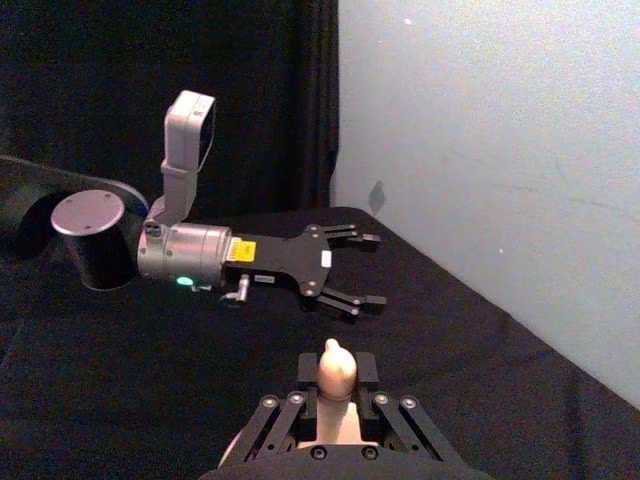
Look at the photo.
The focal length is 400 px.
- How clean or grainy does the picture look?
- The picture looks a bit grainy, with visible speckling on the pale wall.
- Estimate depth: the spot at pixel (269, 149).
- About 961 mm
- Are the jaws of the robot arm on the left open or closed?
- Open
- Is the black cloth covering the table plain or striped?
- Plain
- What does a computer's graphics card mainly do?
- Renders images for display
